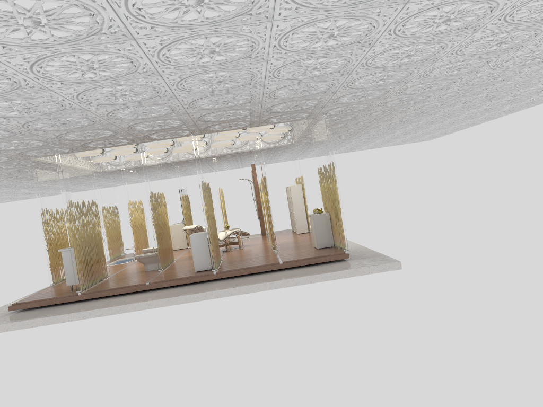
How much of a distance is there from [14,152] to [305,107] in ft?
18.4

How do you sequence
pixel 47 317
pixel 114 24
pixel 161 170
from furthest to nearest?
1. pixel 161 170
2. pixel 47 317
3. pixel 114 24

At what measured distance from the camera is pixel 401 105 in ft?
33.7

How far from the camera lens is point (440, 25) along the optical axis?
5.09 m

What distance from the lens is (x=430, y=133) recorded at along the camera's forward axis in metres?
18.6

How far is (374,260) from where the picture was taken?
27.4 ft

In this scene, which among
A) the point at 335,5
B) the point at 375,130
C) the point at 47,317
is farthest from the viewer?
the point at 375,130

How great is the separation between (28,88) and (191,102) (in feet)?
7.65

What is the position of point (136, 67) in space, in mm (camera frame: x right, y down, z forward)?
(-1418, -1434, 4940)

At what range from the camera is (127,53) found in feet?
14.8

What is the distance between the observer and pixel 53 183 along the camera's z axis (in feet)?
36.7

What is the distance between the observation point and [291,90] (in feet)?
23.7

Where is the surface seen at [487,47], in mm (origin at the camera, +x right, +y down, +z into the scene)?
(2910, -2101, 6349)

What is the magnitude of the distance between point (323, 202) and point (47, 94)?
252 inches

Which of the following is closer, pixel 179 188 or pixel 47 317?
pixel 47 317

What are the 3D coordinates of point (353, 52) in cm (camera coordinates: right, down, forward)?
(99, -180, 562)

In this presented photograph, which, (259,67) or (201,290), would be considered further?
(201,290)

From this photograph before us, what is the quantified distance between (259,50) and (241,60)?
1.05 ft

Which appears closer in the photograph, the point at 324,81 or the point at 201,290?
the point at 324,81

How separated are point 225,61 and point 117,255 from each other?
1170cm

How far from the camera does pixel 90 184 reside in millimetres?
10036

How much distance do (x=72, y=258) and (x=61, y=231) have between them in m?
2.92

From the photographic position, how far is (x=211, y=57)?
505 centimetres
